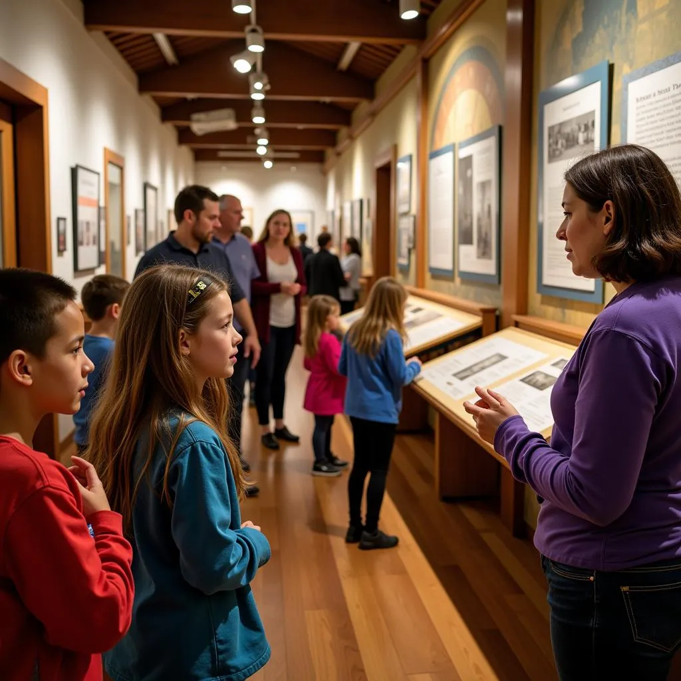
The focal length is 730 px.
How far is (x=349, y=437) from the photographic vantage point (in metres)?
6.05

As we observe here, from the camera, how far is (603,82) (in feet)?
10.6

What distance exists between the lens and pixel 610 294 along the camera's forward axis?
3295 millimetres

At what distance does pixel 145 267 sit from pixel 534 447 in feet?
8.14

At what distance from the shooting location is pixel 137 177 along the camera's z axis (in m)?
9.76

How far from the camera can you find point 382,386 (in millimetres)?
3686

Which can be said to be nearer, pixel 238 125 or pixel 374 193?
pixel 374 193

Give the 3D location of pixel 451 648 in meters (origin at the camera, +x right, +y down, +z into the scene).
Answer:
(0.43, 1.20, 2.84)

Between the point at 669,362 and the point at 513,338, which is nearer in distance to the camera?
the point at 669,362

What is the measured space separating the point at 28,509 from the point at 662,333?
1.10 metres

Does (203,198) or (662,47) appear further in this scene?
(203,198)

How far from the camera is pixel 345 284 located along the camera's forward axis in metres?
9.04

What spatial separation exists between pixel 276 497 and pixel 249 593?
3.04 m

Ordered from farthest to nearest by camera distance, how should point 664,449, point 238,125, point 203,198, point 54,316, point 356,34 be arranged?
1. point 238,125
2. point 356,34
3. point 203,198
4. point 664,449
5. point 54,316

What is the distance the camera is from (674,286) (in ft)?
4.59

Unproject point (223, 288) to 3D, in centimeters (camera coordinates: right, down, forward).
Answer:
(-27, -12, 167)

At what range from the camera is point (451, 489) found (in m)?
4.53

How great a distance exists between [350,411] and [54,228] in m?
2.98

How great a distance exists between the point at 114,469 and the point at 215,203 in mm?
2530

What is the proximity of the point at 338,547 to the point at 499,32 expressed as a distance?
11.1ft

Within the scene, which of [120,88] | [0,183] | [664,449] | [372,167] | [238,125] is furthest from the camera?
[238,125]

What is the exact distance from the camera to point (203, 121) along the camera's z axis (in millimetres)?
11500

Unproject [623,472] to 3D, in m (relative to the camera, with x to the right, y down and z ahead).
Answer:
(0.52, 0.24, 1.33)
